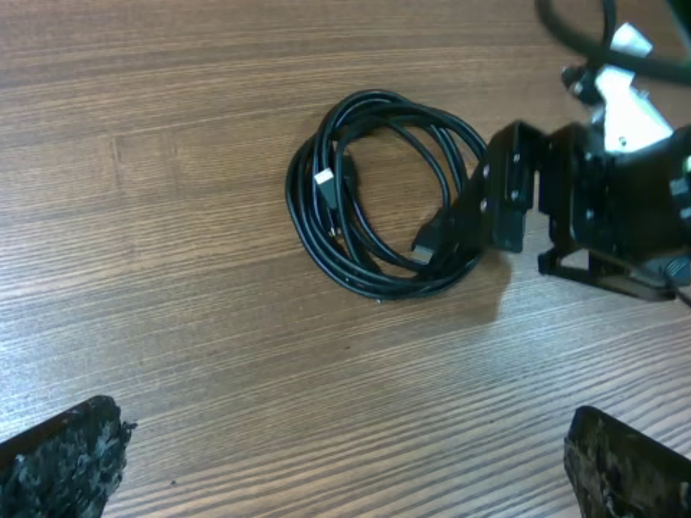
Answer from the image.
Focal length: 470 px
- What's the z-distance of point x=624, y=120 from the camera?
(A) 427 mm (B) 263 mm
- B
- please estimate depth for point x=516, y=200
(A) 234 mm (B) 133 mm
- A
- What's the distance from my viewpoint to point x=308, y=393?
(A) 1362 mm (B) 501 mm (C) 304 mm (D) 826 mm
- C
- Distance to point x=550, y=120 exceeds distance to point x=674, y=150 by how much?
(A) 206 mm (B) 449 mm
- A
